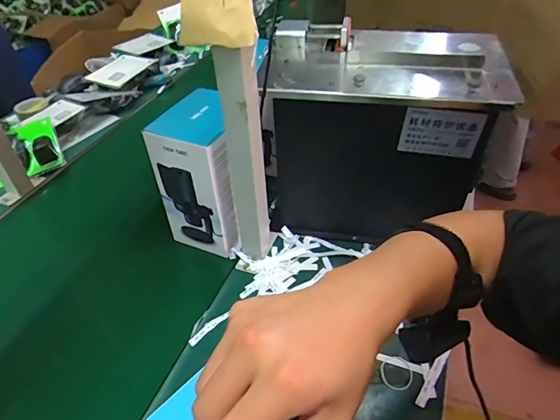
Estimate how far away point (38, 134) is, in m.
0.929
